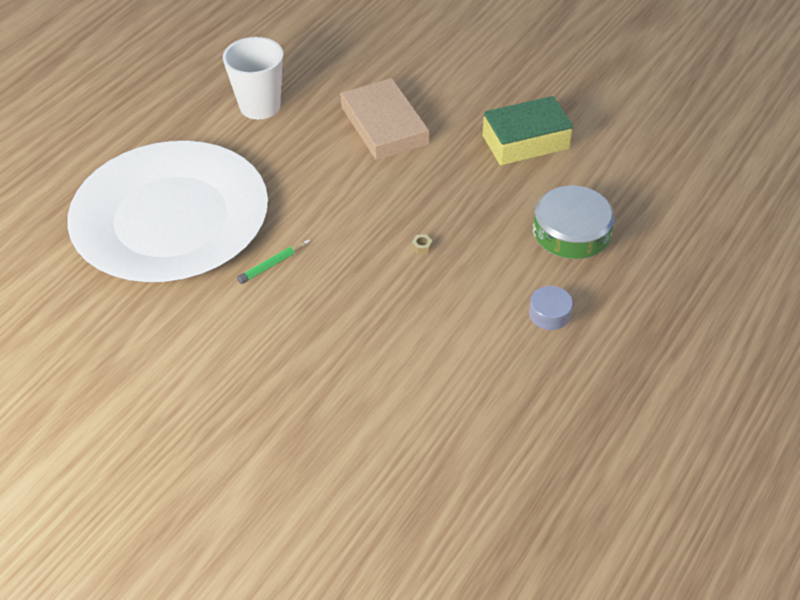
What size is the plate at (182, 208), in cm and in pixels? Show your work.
Physical span ≈ 21.7 cm
Edges: (68, 226), (266, 196)
Span in pixels = √((266 − 68)² + (226 − 196)²) = 200 px
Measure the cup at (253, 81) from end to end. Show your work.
Physical span ≈ 9.6 cm
Edges: (253, 37), (253, 118)
Span in pixels = 118 − 37 = 81 px
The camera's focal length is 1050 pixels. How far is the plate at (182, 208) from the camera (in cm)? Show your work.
Depth = focal length × physical span / span in pixels = 1050 × 21.7 / 200 = 113.9 cm
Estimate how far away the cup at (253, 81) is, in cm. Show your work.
Depth = focal length × physical span / span in pixels = 1050 × 9.6 / 81 = 124.4 cm
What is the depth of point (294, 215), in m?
1.176
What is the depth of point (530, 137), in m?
1.205
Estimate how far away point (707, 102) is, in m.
1.294
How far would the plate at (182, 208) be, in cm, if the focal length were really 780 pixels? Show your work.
Depth = focal length × physical span / span in pixels = 780 × 21.7 / 200 = 84.6 cm
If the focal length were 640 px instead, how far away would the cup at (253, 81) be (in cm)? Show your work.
Depth = focal length × physical span / span in pixels = 640 × 9.6 / 81 = 75.9 cm
